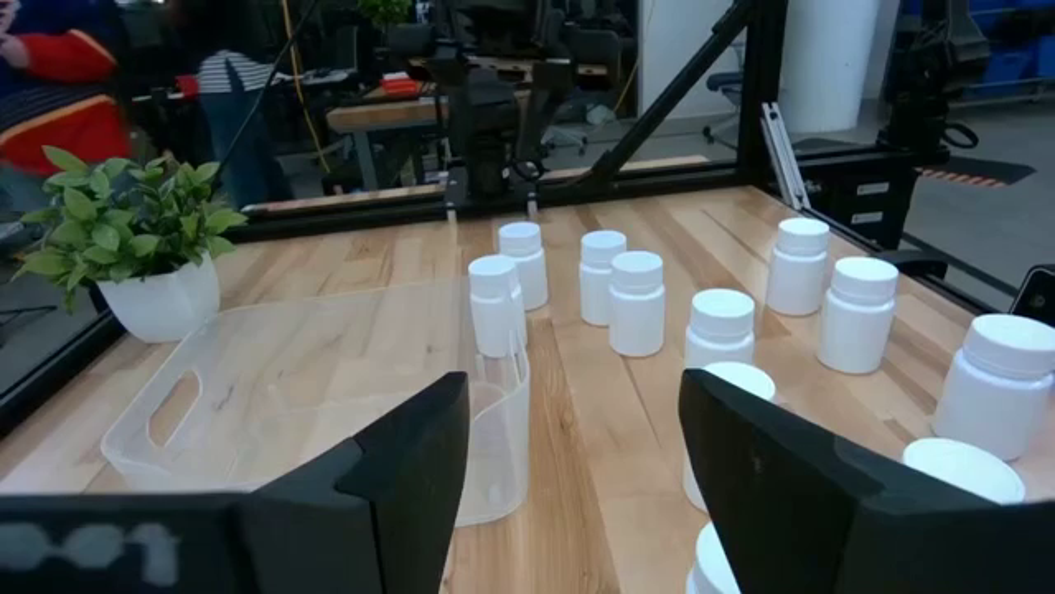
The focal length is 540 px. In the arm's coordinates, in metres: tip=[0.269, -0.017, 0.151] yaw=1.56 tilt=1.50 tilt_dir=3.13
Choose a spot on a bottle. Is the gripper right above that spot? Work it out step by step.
Bottle: at (859, 302)
Where the gripper would land: below the image
Gap right in the image: about 0.189 m
Gap up in the image: about 0.213 m
Image right, in the arm's axes = (cos(yaw), sin(yaw)) = (cos(1.56), sin(1.56)) = (0.011, 1.000)
Image up, in the arm's axes = (-sin(yaw), cos(yaw)) = (-1.000, 0.011)
Move = gap right * image right + gap up * image up = 0.189 * (0.011, 1.000) + 0.213 * (-1.000, 0.011) = (-0.211, 0.191) m
New position = tip + move = (0.269, -0.017) + (-0.211, 0.191) = (0.058, 0.174) m
Distance to move = sqrt((-0.211)^2 + 0.191^2) = 0.285 m
Lined up (within 0.02 m)? 0.285 >= 0.02, so no
